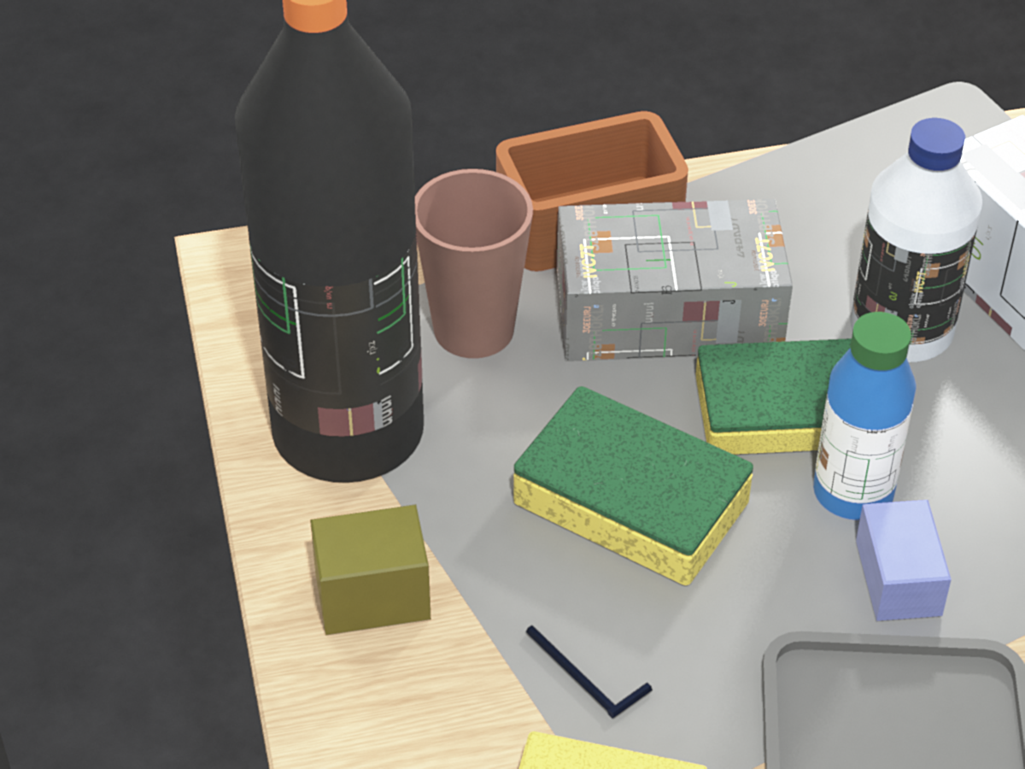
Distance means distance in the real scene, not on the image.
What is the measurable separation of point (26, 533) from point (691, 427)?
1153mm

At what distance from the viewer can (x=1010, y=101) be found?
2.713 meters

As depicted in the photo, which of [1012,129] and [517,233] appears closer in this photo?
[517,233]

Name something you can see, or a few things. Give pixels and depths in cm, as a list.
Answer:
- box [670, 278]: 126.9 cm
- block [903, 560]: 115.8 cm

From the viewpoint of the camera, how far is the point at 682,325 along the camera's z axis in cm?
128.5

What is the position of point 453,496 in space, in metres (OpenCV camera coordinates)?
(-0.033, 0.063, 1.231)

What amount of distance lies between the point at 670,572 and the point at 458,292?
8.09 inches

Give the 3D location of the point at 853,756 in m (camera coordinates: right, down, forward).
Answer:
(0.172, 0.188, 1.112)

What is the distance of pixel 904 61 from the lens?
2766 millimetres

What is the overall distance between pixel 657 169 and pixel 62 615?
1023 millimetres

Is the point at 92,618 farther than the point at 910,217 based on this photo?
Yes

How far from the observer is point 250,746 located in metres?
2.070

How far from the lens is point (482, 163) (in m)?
2.632

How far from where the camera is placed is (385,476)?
4.072ft

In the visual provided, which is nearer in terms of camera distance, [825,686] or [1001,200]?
[825,686]

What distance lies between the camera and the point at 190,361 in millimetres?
2409

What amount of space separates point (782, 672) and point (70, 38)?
6.180 feet

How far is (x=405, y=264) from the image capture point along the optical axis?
3.755ft
